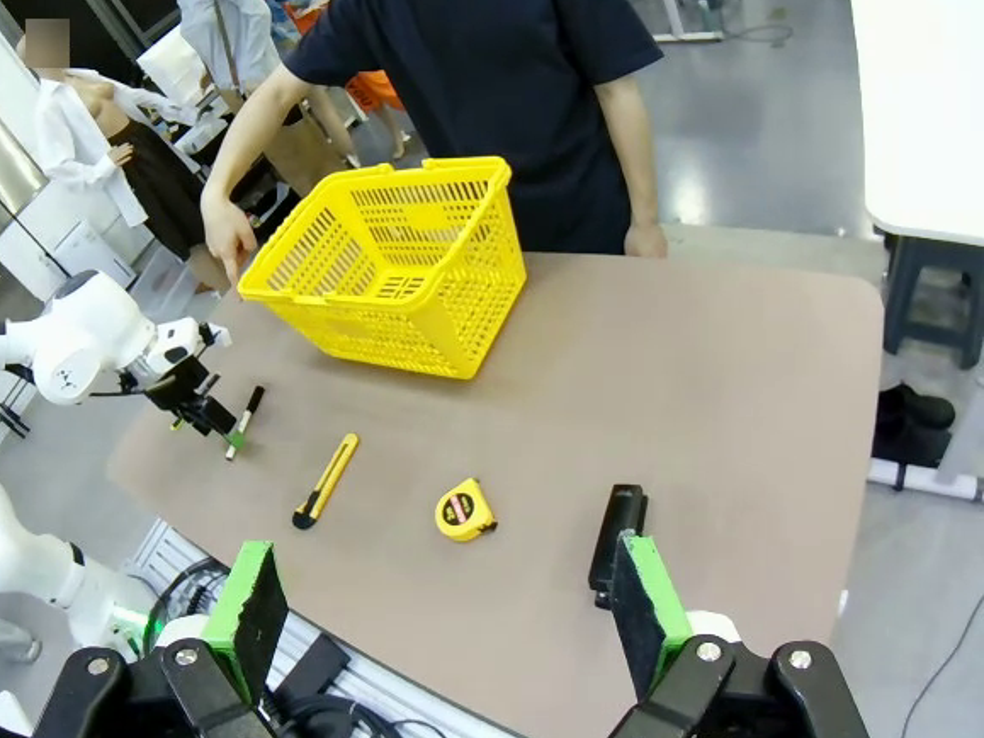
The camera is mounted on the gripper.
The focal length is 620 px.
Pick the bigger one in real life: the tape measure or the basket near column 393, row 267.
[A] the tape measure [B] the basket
B

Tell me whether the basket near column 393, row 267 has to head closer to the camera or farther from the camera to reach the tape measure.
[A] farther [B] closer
B

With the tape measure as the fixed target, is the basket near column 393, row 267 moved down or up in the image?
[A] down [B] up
A

